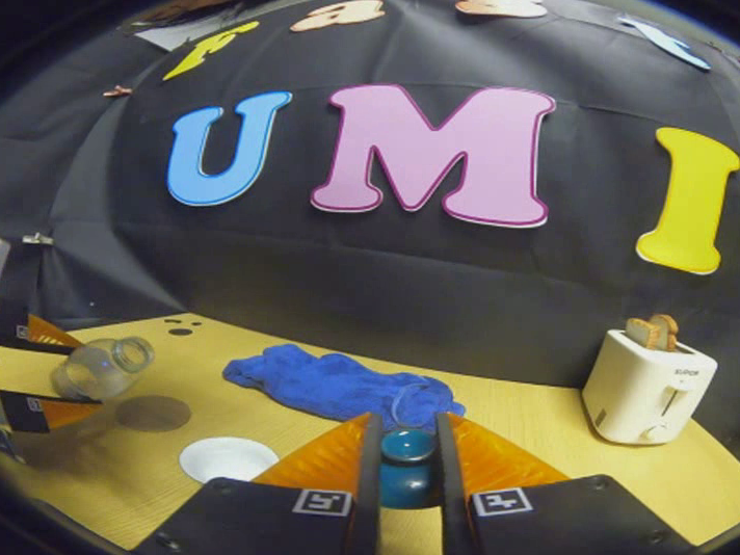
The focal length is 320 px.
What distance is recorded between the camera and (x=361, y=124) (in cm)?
47.7

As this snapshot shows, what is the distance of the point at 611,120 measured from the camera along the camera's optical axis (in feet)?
1.062

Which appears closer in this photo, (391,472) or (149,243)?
(391,472)

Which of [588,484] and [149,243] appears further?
[149,243]

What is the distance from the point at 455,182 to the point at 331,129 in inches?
9.71

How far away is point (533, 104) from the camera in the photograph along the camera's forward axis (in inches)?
14.67

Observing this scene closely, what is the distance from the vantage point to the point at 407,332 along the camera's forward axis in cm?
56.3

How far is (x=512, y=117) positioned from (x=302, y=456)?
533mm

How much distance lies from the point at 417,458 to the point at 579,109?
0.573 metres

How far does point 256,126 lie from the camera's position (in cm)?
53.2

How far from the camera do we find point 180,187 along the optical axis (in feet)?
2.011

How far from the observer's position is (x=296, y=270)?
0.604 meters

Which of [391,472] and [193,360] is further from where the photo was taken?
[193,360]

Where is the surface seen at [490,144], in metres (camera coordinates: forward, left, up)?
(0.420, -0.176, 0.241)

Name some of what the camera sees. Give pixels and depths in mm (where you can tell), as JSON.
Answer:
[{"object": "bottle", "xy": [102, 371]}, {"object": "dark blue teacup lid", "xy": [407, 469], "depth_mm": 97}, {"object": "white toaster", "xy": [649, 389], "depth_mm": 241}, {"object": "round brown coaster", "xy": [153, 412], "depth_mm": 293}, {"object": "bench", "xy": [551, 434], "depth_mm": 323}]

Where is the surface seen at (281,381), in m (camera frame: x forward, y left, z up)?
(0.420, 0.133, -0.166)

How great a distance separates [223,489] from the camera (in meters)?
0.059

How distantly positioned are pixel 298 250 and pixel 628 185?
0.607 meters
